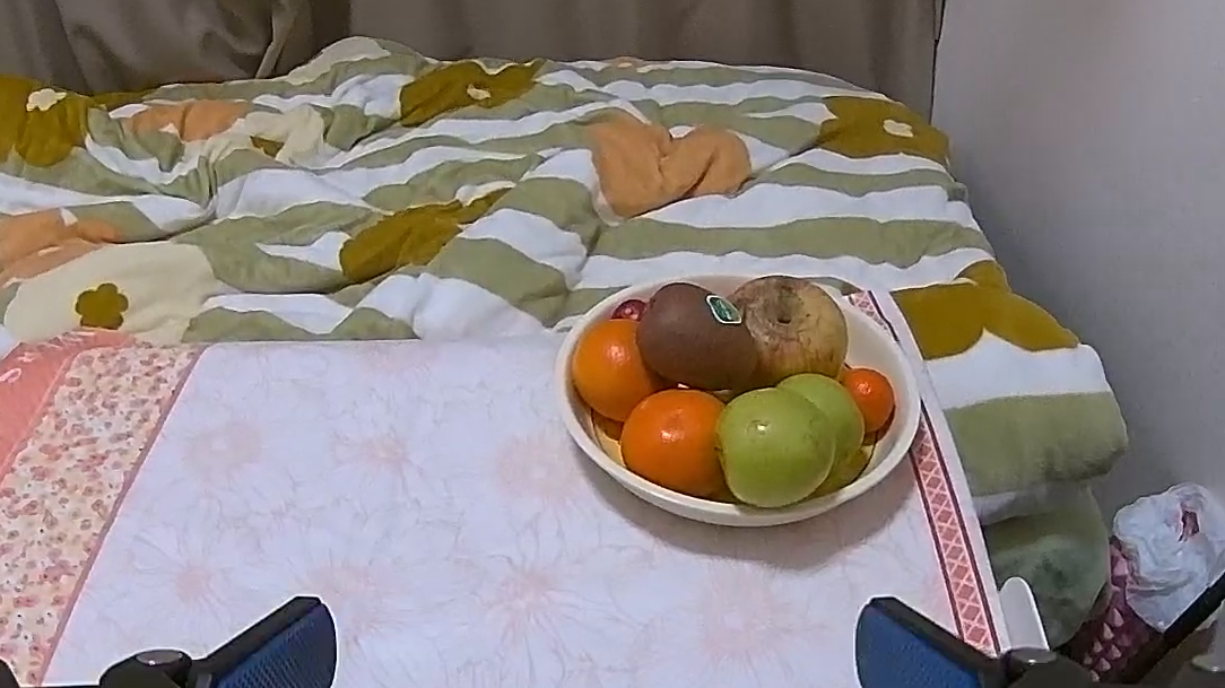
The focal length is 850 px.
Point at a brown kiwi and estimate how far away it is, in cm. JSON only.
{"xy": [693, 336], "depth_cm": 41.1}
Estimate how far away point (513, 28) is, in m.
1.49
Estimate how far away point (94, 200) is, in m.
1.02
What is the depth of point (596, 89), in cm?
124.1
